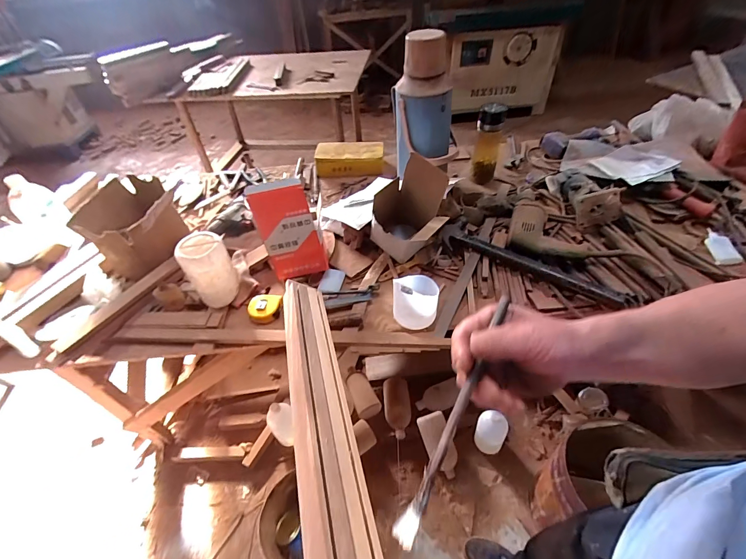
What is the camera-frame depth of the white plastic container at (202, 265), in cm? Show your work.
Edges: (190, 233), (227, 306)
Physical span parallel to the image plane ≈ 18.0 cm
Span in the image = √((227 - 190)² + (306 - 233)²) = 82 px
Focal length ≈ 350 px
Depth = focal length · physical span / span in the image = 350 · 18.0 / 82 = 76.8 cm
